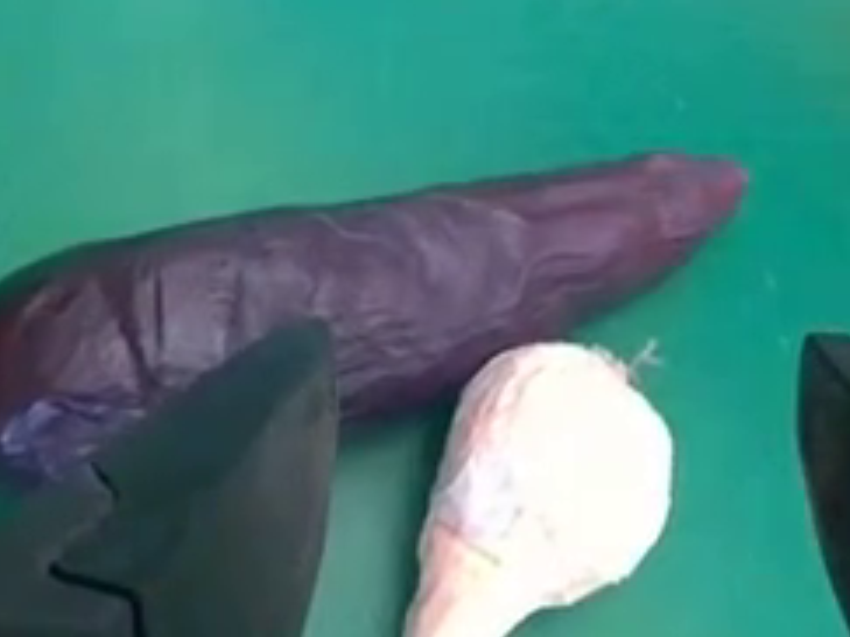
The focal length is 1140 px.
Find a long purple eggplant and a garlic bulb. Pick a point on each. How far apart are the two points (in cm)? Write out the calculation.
Long purple eggplant: pixel (456, 271), depth: about 19.4 cm
Garlic bulb: pixel (550, 498), depth: about 17.6 cm
Offset in the image plane: about 3.7 cm
Depth offset = 19.4 - 17.6 = 1.8 cm
Total distance = sqrt(offset in the image plane^2 + depth offset^2) = sqrt(3.7^2 + 1.8^2) = 4.1 cm
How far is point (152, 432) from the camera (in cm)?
7.8
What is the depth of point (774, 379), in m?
0.235
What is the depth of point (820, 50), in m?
0.287
